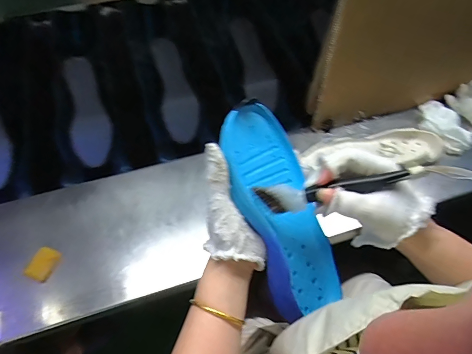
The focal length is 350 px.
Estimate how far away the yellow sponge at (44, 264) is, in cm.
55.4
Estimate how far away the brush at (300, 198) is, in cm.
35.3
